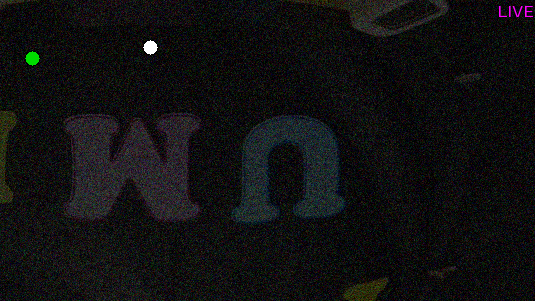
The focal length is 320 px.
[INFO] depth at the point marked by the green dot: 64 centimeters.
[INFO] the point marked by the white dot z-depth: 73 centimeters.
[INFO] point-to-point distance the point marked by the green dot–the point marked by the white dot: 34 centimeters.
